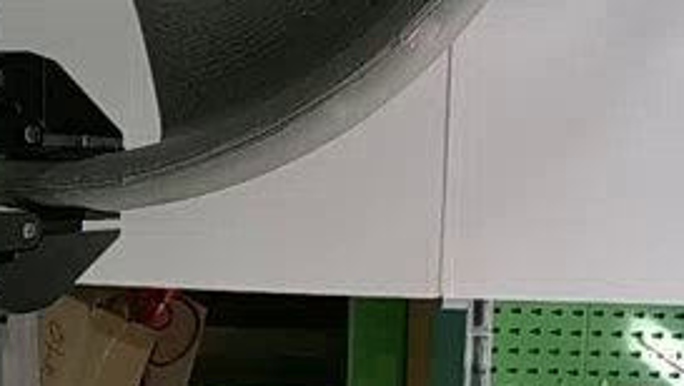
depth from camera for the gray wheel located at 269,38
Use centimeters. 14.4 centimeters.
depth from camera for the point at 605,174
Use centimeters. 40.5 centimeters.
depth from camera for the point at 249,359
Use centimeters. 137.9 centimeters.
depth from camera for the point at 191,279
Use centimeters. 41.7 centimeters.
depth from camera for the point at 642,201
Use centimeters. 40.6 centimeters.
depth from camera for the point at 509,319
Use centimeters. 133.5 centimeters.
